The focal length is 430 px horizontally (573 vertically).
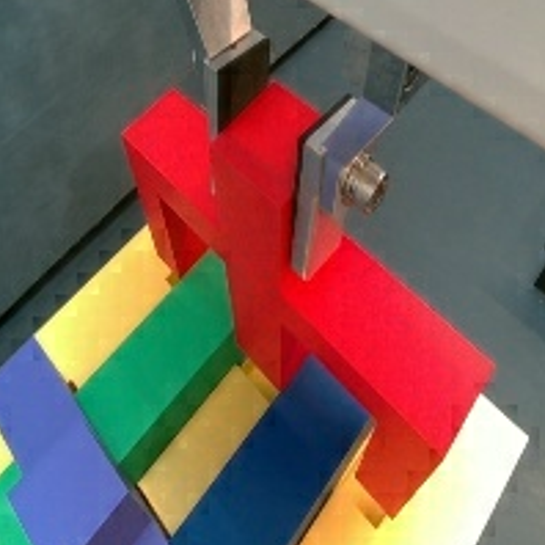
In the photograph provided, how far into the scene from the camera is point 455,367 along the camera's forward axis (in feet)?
0.452

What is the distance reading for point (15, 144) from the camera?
31.2 cm

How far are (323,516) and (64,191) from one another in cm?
26.6

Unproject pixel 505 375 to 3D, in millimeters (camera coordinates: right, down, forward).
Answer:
(155, 52, 294)

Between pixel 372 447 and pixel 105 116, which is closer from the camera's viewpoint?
pixel 372 447

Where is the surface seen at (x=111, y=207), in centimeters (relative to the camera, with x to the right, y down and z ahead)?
(-13.4, -4.0, 35.2)

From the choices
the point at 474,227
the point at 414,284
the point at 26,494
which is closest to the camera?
the point at 26,494

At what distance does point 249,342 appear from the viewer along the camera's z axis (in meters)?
0.201

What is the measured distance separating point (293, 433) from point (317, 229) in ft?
0.298

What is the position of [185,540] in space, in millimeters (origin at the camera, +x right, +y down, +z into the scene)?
(-36, 85, 175)

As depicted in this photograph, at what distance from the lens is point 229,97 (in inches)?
5.31

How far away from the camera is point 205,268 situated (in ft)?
0.770

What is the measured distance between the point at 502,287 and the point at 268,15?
282 mm

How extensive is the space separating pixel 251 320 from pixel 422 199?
23.0cm

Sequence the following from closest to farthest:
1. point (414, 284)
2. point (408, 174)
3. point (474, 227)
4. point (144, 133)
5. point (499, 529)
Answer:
point (144, 133) < point (499, 529) < point (414, 284) < point (474, 227) < point (408, 174)

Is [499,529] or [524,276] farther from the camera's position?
[524,276]

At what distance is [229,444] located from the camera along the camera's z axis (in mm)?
220

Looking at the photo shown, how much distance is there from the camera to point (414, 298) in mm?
149

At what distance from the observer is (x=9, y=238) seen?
312 mm

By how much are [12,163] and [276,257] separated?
26.7 cm

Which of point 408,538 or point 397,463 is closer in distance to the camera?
point 397,463

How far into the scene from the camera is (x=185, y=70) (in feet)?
1.260

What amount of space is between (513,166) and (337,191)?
0.327 meters
